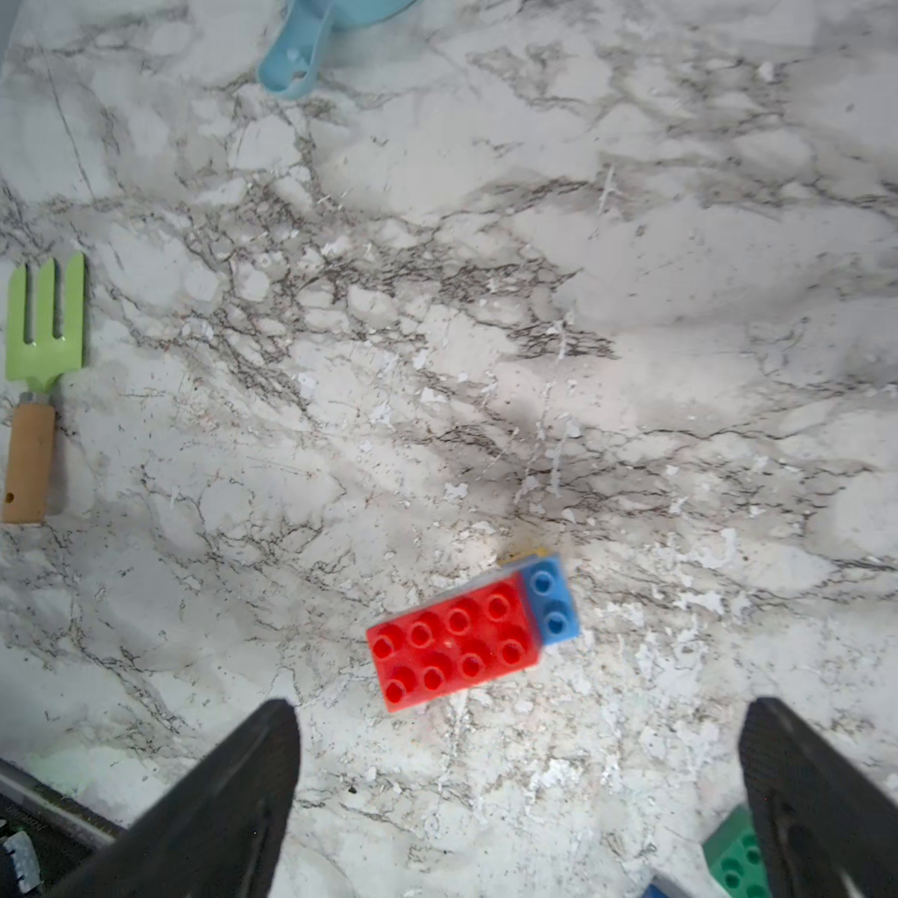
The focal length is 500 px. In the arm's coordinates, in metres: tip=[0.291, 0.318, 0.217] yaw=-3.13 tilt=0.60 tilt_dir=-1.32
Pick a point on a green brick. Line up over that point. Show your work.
Green brick: at (732, 862)
Going straight down, the gripper lands at: (552, 617)
Offset right in the picture: about 0.085 m
Offset up in the picture: about -0.126 m
Picture right, in the arm's axes = (cos(yaw), sin(yaw)) = (cos(-3.13), sin(-3.13)) = (-1.000, -0.012)
Picture up, in the arm's axes = (-sin(yaw), cos(yaw)) = (0.012, -1.000)
Move = offset right * picture right + offset up * picture up = 0.085 * (-1.000, -0.012) + (-0.126) * (0.012, -1.000) = (-0.087, 0.125) m
Goal = tip + move = (0.291, 0.318) + (-0.087, 0.125) = (0.204, 0.443) m
Distance to move = sqrt((-0.087)^2 + 0.125^2) = 0.152 m
Lined up to begin with (within 0.02 m)? 0.152 >= 0.02, so no
